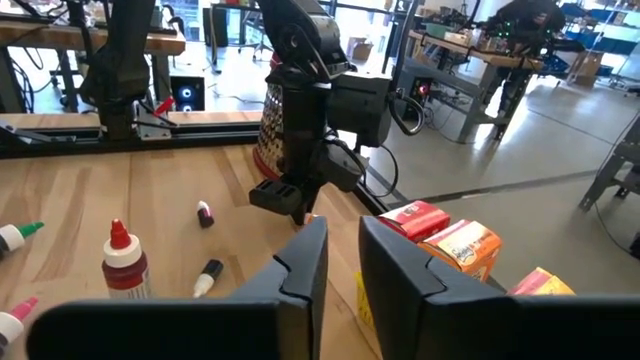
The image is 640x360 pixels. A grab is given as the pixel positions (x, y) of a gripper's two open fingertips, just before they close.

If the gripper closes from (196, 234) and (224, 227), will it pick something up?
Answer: No

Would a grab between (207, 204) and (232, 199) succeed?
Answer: No

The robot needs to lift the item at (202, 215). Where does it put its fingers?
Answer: [[190, 219], [217, 213]]

